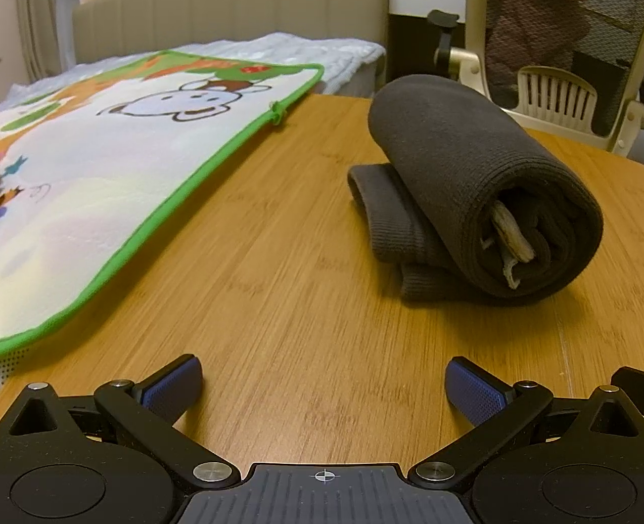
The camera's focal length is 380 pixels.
[request] What distance is the dark grey garment at pixel column 469, row 174 from the camera at?
A) 199 mm B) 130 mm C) 85 mm
[reply] B)
[request] What depth does the camera see the wooden table at pixel column 272, row 291 at?
A) 190 mm B) 98 mm
[reply] A)
[request] What's the camera-distance offset of the spot at pixel column 347, row 123 beyond the spot at pixel column 223, row 220?
A) 68 mm B) 145 mm
[reply] B)
[request] How far back from the lens is the spot at pixel column 300, row 426?
A) 267 mm B) 134 mm
[reply] B)
[request] How far from the camera would you say the spot at pixel column 313, row 347 is?
A) 163 mm B) 70 mm C) 107 mm D) 46 mm
[reply] A)
[request] Need the farther of the spot at pixel column 451, row 131 and the spot at pixel column 552, row 1 from the camera.
A) the spot at pixel column 451, row 131 B) the spot at pixel column 552, row 1
[reply] B)
[request] What distance is the spot at pixel column 39, row 307 from the camera at?
A) 281 mm B) 47 mm C) 155 mm D) 86 mm
[reply] C)
